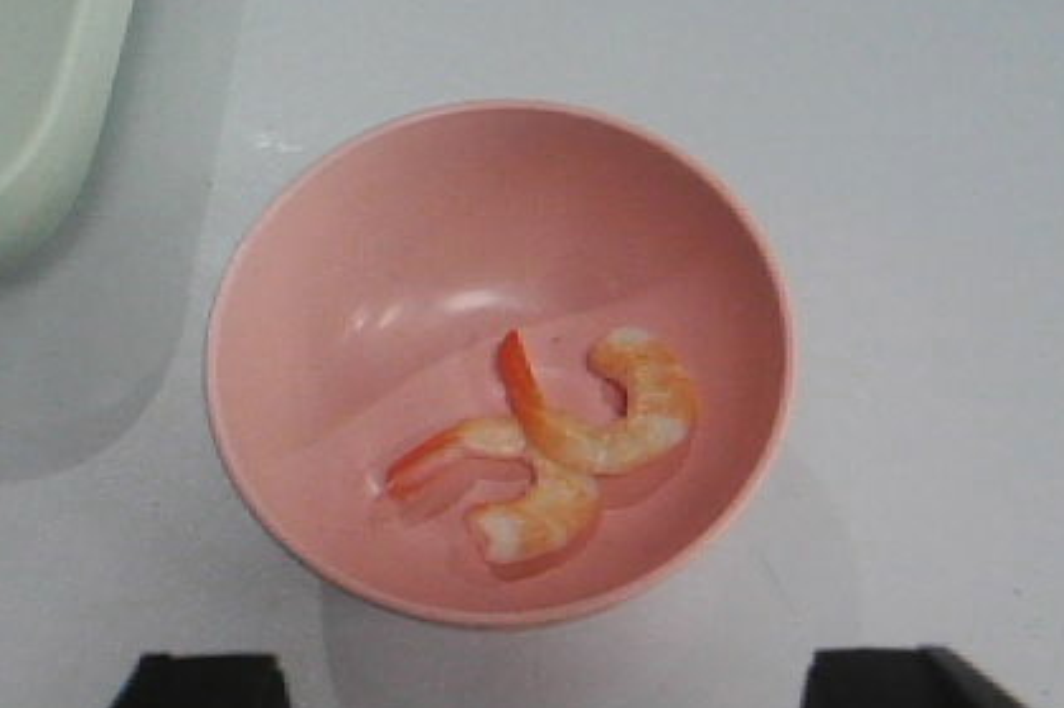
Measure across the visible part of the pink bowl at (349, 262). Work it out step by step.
Physical size ~ 13.2 cm
Edges: (206, 365), (793, 365)
Size in pixels = 793 - 206 = 587 px
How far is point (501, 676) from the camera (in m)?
0.312
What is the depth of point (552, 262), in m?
0.337
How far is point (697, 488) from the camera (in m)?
0.303
